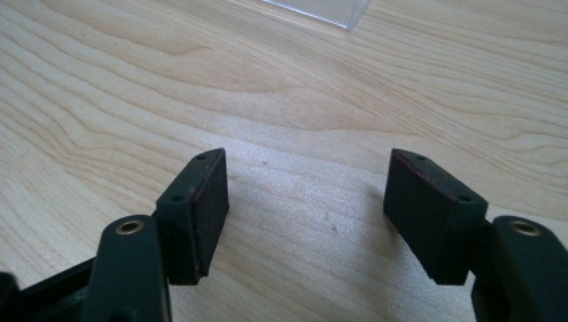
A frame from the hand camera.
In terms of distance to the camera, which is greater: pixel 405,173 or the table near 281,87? The table near 281,87.
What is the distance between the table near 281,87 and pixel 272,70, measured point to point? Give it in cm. That's roughly 1.2 cm.
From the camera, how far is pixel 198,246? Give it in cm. Close to 6.6 cm.
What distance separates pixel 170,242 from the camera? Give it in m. Depth: 0.065 m.
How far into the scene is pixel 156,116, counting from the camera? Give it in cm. Estimated at 12.7 cm.
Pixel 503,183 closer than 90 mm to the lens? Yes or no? no
